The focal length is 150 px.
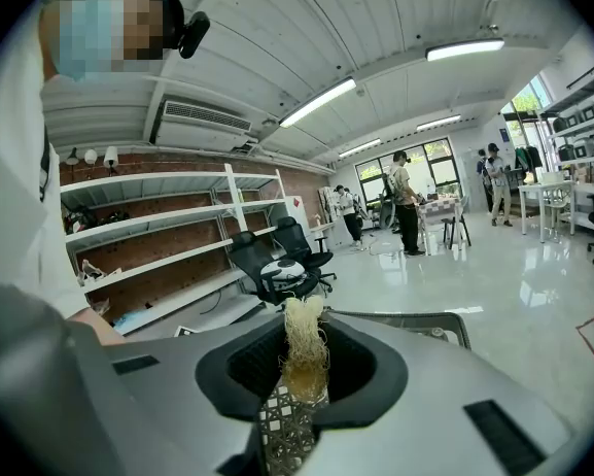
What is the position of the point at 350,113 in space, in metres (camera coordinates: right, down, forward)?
(1.048, -2.491, 2.504)

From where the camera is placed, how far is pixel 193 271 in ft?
6.23

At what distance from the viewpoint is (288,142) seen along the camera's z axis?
129.97 inches

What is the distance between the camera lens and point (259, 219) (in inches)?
116.11

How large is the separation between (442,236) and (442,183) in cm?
275.9

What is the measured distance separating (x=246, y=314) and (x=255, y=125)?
10.109 feet

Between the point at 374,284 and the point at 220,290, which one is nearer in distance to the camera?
the point at 374,284

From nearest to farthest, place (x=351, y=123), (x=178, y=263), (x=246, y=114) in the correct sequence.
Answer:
1. (x=178, y=263)
2. (x=246, y=114)
3. (x=351, y=123)

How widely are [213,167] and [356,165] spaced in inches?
179.80

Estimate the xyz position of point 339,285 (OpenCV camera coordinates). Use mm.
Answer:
(583, 669, 2061)

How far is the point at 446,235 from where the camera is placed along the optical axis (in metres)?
2.16

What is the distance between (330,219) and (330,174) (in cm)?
195.5

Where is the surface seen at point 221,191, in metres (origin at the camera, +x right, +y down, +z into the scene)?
(-1.238, -0.764, 2.367)

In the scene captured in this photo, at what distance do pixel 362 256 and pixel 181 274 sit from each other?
10.142 ft

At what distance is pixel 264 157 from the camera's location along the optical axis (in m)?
2.94

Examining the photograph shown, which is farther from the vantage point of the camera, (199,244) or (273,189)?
(273,189)

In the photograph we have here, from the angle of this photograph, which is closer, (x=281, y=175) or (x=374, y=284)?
(x=374, y=284)

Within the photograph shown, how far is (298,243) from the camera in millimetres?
2377

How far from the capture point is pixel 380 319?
405 mm

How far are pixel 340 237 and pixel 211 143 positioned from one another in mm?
3840

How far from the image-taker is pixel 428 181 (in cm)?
375.2

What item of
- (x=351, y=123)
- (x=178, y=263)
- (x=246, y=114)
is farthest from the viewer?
(x=351, y=123)

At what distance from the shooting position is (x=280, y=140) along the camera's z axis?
10.290 ft
